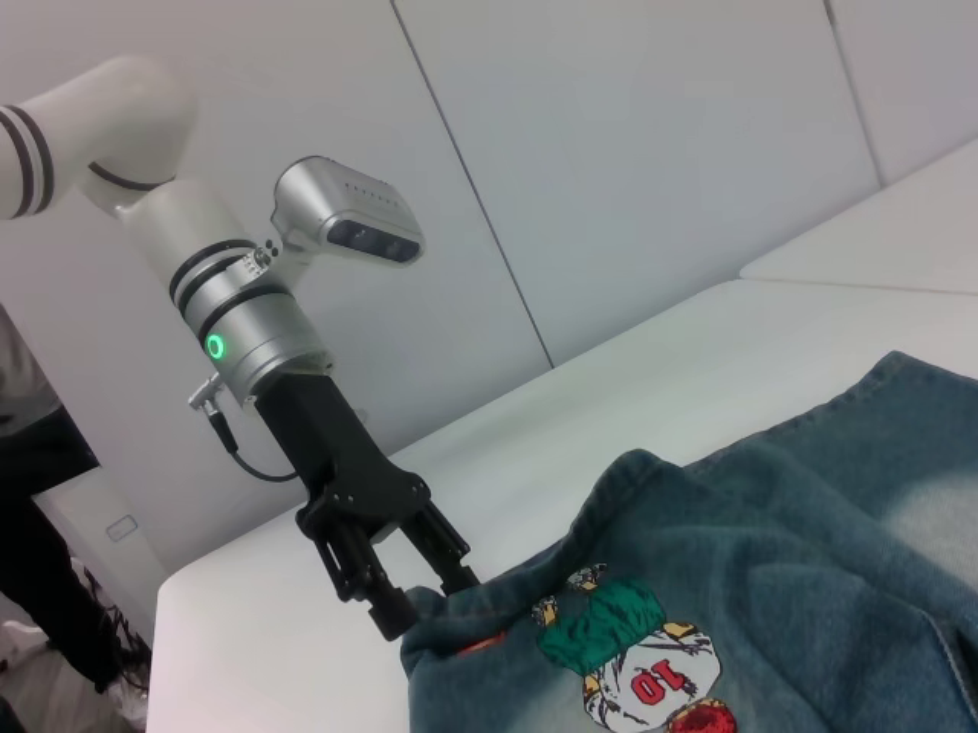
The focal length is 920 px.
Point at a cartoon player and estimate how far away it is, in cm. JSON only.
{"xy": [650, 671], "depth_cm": 40.1}
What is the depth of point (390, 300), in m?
0.82
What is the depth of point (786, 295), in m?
0.78
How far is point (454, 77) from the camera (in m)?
0.80
